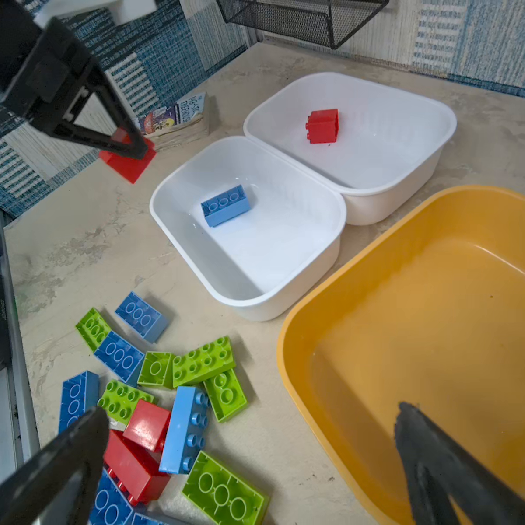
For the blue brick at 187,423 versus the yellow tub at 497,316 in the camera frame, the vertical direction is down.
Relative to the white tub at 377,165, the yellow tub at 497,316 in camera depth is closer.
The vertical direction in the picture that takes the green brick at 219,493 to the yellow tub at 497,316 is up.
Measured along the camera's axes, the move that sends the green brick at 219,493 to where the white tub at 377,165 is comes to 8 inches to the right, 11 inches up and 6 inches forward.
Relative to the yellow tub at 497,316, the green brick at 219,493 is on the left in the image.
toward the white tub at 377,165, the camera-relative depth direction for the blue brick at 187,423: farther
